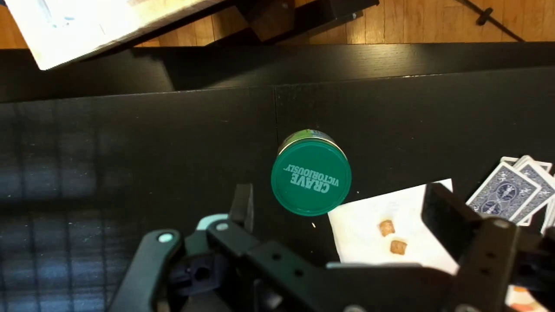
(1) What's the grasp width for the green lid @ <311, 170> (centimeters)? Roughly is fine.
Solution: Looks like 9 centimeters.
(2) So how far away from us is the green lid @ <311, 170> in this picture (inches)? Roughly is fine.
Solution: It's about 14 inches away.
